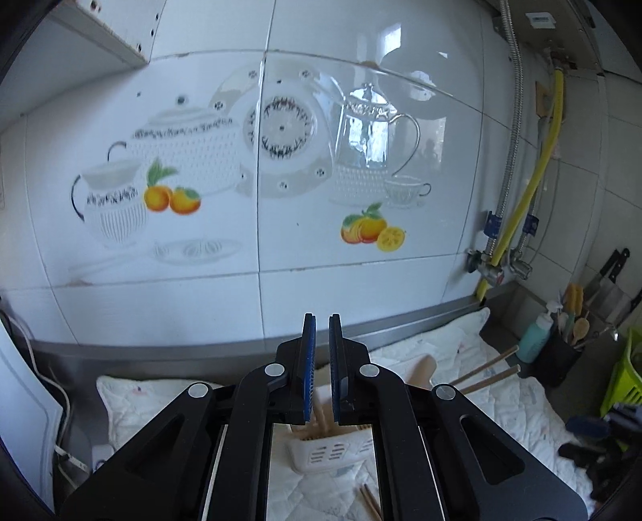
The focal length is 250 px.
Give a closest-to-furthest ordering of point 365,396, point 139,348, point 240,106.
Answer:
point 365,396, point 240,106, point 139,348

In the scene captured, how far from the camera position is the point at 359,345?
0.098m

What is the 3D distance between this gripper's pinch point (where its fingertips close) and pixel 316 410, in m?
0.174

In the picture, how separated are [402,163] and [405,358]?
0.335 m

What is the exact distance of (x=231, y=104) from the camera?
194 mm

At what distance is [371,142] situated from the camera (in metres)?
0.259

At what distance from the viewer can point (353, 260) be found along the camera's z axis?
12.74 inches

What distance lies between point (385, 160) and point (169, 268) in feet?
0.933

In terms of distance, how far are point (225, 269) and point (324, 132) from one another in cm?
18.9

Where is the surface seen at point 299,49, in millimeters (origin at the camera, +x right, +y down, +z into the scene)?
(-25, -216, 186)

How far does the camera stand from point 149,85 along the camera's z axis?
152mm

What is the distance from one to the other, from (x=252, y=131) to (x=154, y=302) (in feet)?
0.765

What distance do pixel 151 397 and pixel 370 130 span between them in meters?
0.478

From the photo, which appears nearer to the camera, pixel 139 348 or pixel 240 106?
pixel 240 106

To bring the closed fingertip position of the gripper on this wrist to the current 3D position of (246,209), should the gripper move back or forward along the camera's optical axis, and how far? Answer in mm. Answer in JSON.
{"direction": "forward", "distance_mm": 118}

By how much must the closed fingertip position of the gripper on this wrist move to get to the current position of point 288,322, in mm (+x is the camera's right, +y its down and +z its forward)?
(-49, 55, 205)

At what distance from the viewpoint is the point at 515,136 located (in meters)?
0.266

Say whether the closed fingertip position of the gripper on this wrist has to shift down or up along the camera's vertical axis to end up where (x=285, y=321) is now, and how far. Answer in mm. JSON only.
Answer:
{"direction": "down", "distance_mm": 52}

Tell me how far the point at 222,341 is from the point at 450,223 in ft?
1.271

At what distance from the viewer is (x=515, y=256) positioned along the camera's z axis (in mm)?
416

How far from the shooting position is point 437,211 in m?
0.335

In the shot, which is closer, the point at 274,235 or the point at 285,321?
the point at 274,235

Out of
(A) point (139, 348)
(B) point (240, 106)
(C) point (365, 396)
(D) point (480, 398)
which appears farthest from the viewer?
(D) point (480, 398)

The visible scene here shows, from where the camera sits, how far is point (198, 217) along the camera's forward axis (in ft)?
0.767

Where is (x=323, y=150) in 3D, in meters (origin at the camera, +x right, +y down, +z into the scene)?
(0.000, -0.116, 0.247)

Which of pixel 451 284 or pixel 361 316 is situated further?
pixel 451 284

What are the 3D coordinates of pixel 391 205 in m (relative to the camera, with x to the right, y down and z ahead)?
(0.087, -0.069, 0.304)
